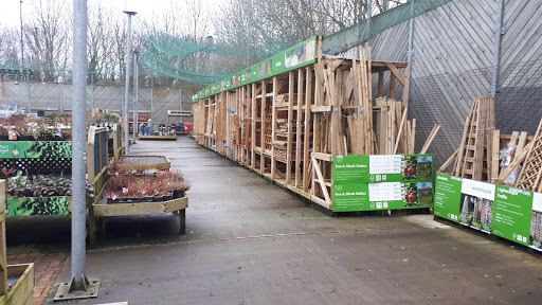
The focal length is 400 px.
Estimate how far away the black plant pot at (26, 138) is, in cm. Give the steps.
Edge pixels: (17, 137), (35, 138)
Physical size ≈ 29.5 cm
Size in pixels = √((35 - 17)² + (138 - 137)²) = 18 px
Distance = focal length · physical size / size in pixels = 400 · 29.5 / 18 = 655.6 cm
